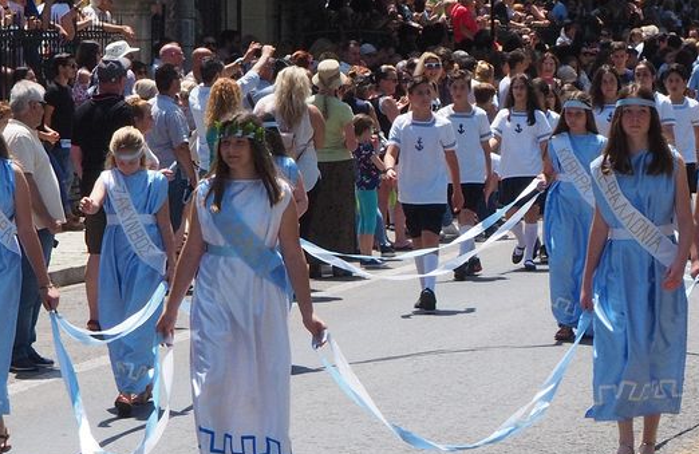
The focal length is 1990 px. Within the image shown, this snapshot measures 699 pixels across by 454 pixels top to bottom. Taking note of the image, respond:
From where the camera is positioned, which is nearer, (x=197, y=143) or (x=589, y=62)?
(x=197, y=143)

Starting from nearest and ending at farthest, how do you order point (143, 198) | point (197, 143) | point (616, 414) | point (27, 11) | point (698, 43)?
point (616, 414)
point (143, 198)
point (197, 143)
point (27, 11)
point (698, 43)

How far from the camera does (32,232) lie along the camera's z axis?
9.18 metres

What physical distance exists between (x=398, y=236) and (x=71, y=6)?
477 cm

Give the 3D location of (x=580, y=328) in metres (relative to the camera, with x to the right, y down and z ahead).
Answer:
(1.07, 0.47, 9.17)

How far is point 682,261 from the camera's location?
880 centimetres

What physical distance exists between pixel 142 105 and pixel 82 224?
6655 millimetres

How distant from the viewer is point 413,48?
2781 centimetres

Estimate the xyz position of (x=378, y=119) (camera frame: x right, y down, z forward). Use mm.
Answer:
(286, -1061, 19724)

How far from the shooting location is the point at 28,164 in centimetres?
1156

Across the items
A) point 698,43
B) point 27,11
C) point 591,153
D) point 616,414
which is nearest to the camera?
point 616,414

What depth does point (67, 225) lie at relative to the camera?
62.9 feet

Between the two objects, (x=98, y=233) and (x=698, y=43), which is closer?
(x=98, y=233)

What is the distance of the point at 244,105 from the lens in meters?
15.3

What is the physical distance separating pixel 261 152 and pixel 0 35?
468 inches

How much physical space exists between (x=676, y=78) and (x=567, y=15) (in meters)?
16.6

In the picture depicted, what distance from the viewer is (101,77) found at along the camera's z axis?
1595 cm

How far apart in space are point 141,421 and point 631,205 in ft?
9.76

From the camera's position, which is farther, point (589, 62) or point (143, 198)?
point (589, 62)

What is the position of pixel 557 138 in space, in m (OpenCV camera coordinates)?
(1.33, -0.57, 12.69)

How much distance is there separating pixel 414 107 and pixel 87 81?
4740 mm

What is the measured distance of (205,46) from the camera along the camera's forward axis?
23532 millimetres

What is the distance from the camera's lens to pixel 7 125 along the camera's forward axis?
39.1 ft
